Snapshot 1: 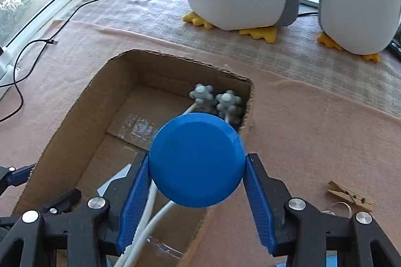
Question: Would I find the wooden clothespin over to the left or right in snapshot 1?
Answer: Right

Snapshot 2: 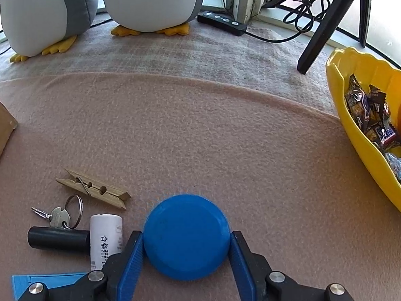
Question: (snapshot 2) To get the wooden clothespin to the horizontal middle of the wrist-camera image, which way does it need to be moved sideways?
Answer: Right

